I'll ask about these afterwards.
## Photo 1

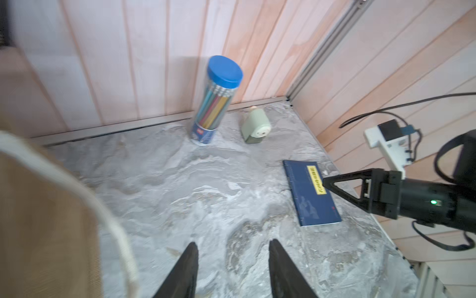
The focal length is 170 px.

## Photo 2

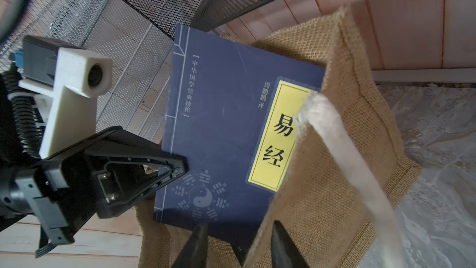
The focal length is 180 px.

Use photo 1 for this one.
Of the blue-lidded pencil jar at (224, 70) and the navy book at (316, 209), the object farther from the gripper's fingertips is the navy book.
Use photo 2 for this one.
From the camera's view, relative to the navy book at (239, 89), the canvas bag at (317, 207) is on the right.
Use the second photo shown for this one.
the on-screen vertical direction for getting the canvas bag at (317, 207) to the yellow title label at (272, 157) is up
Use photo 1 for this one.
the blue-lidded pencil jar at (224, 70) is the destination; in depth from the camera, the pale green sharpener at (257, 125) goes closer
